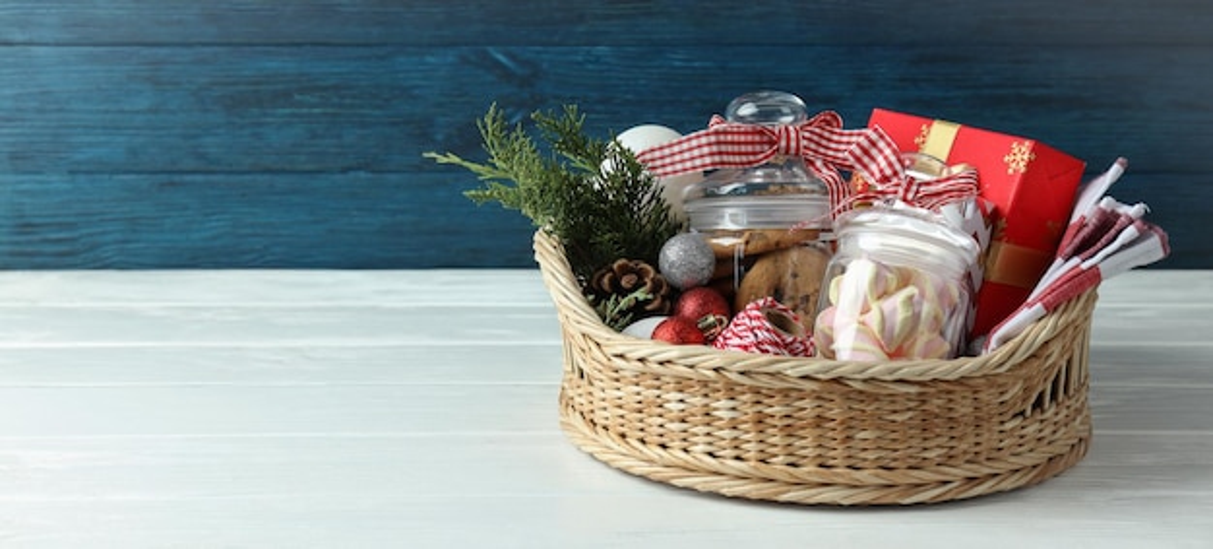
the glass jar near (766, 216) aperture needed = 11 cm.
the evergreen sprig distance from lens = 173 cm.
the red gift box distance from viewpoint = 170 cm.
